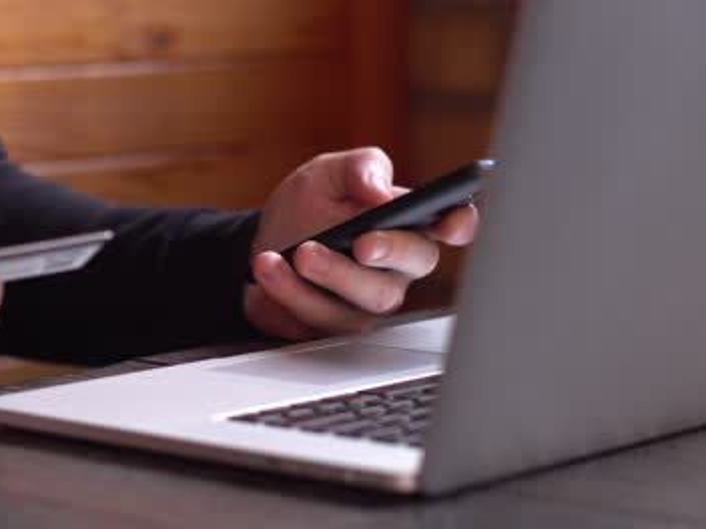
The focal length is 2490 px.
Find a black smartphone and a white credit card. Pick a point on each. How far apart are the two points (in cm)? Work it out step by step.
Black smartphone: pixel (406, 209), depth ~ 124.7 cm
White credit card: pixel (27, 257), depth ~ 100.4 cm
Difference in the image plane ~ 17.1 cm
Depth difference = 124.7 - 100.4 = 24.3 cm
Total distance = sqrt(difference in the image plane**2 + depth difference**2) = sqrt(17.1**2 + 24.3**2) = 29.7 cm
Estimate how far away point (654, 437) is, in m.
1.09
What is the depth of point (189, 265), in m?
1.50
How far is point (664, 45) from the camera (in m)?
1.01
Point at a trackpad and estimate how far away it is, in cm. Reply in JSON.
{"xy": [333, 363], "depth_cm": 123.1}
